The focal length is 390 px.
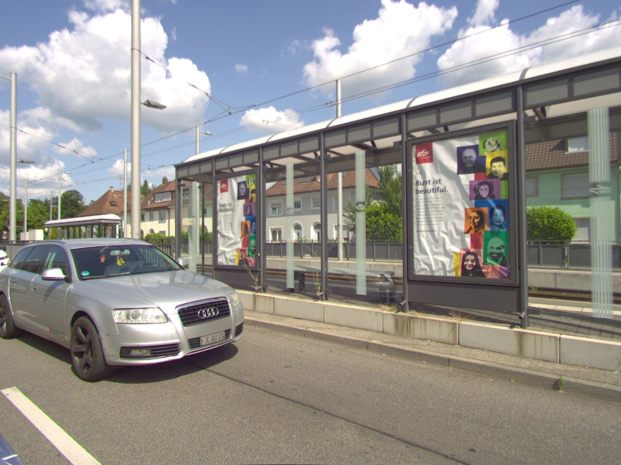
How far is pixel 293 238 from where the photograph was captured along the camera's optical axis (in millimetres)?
6542

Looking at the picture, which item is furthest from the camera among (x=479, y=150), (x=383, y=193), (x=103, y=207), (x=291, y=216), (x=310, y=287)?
(x=103, y=207)

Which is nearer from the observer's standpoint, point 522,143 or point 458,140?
point 522,143

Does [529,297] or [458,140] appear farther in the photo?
[458,140]

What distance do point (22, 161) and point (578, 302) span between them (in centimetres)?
2122

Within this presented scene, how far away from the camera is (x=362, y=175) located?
5760 millimetres

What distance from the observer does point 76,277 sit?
4489mm

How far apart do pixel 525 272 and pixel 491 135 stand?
1.59 metres

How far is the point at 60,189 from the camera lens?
39720 millimetres

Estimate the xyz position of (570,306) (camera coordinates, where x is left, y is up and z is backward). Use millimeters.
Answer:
(-3575, -994, -5598)

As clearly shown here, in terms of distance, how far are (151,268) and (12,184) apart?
16554 mm

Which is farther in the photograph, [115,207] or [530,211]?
[115,207]

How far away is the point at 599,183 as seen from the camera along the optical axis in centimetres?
411

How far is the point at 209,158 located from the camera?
313 inches

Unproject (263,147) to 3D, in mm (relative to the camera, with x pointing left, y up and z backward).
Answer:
(849, 1485, -6928)

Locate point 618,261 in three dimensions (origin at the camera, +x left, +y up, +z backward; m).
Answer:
(-2.99, -0.27, -3.99)

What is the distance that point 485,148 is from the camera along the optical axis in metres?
4.76

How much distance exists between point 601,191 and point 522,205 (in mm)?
692

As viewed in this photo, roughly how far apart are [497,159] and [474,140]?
0.37 meters

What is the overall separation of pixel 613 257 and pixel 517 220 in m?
0.91

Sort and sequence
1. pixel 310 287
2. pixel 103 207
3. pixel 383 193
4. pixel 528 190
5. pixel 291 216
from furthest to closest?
1. pixel 103 207
2. pixel 383 193
3. pixel 310 287
4. pixel 291 216
5. pixel 528 190

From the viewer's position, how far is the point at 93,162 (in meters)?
20.1

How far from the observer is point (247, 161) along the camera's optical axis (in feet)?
23.8
